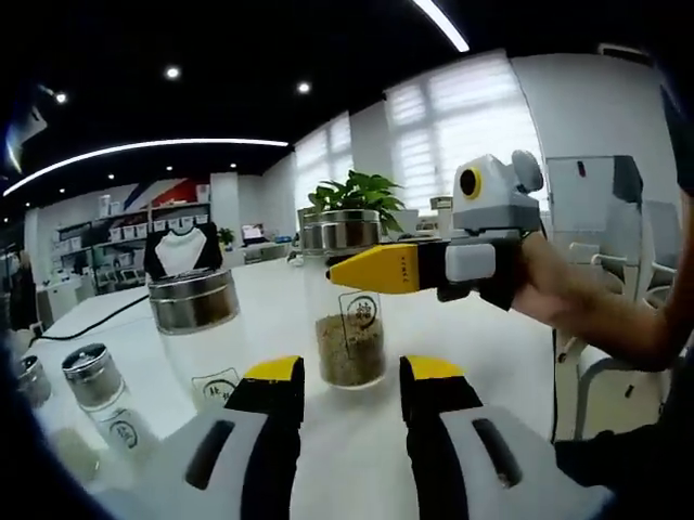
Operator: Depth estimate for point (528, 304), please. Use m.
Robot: 0.15 metres
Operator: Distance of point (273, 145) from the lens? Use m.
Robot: 4.33 metres
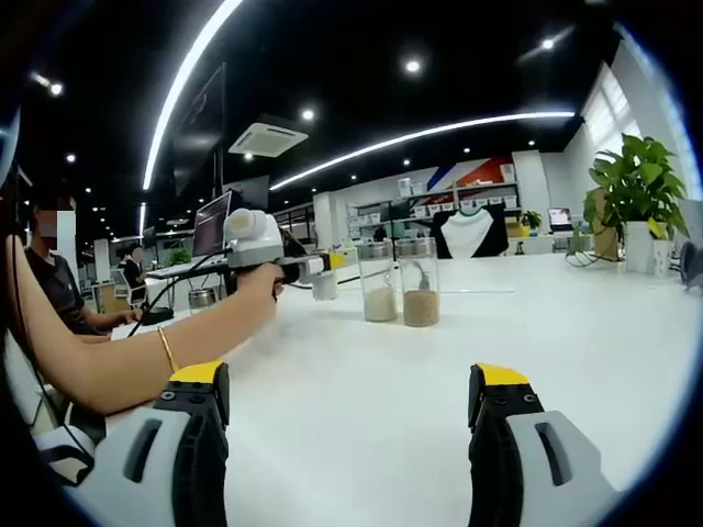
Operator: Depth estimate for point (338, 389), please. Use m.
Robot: 0.19 metres
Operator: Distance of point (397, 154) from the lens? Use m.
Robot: 4.87 metres
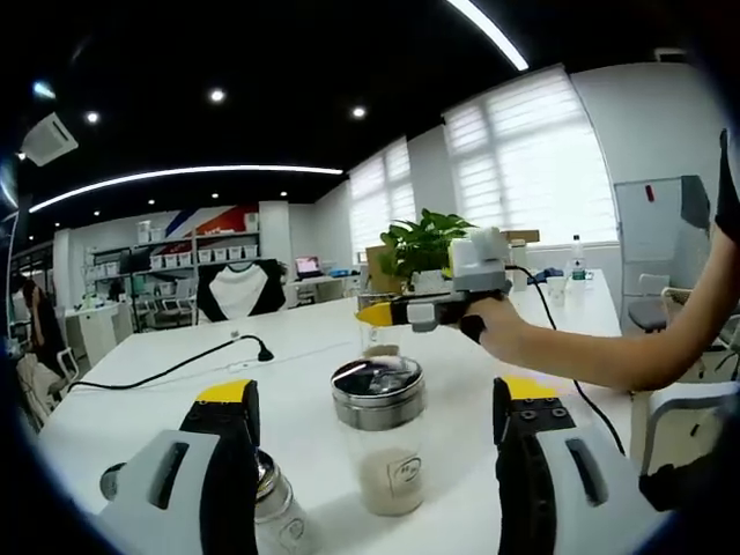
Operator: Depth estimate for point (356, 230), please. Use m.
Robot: 4.32 metres
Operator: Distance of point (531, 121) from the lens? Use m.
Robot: 1.68 metres
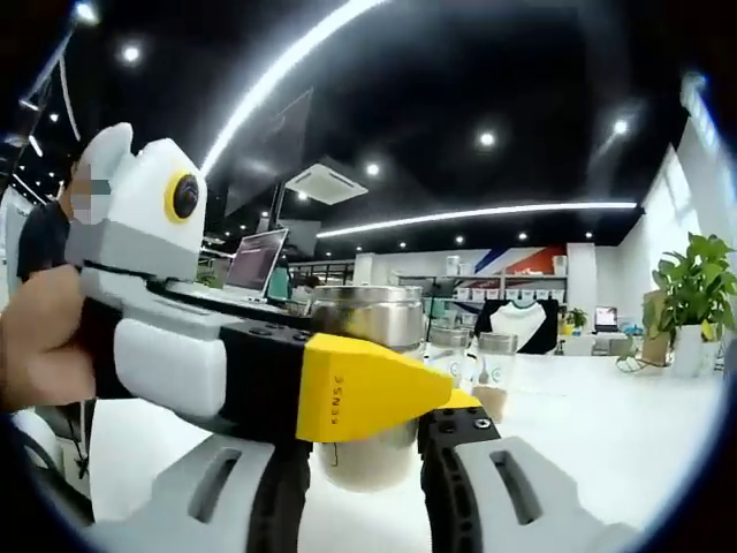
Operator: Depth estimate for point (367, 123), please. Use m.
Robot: 2.34 metres
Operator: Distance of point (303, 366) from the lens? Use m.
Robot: 0.05 metres
